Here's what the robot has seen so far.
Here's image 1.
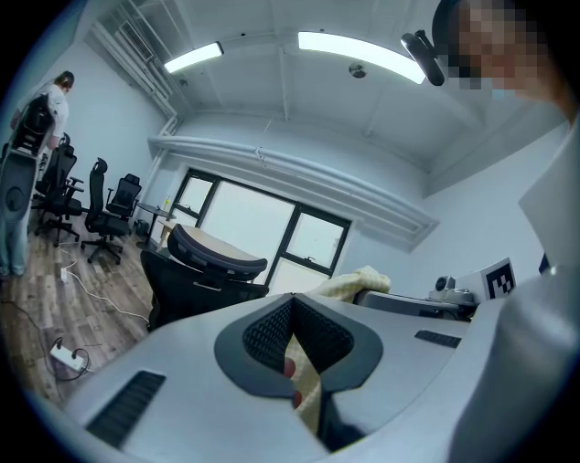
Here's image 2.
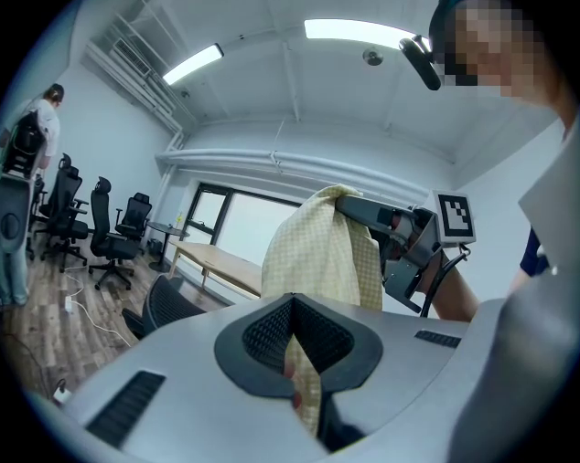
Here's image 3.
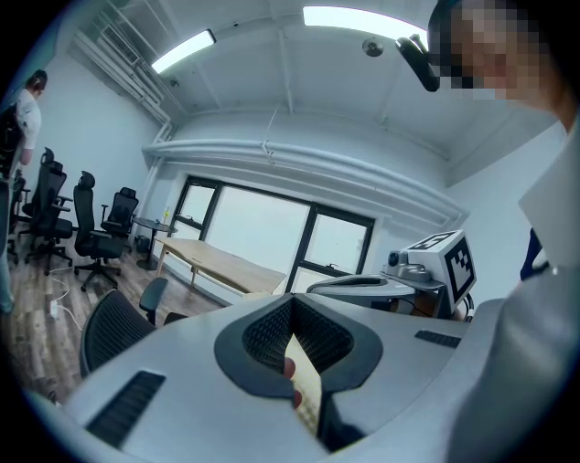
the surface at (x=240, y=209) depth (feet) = 7.7
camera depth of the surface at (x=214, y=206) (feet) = 7.8
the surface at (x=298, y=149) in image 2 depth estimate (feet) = 6.6
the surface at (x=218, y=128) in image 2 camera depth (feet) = 8.2
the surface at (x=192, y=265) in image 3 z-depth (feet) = 3.6
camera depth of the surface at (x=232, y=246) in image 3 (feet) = 7.5
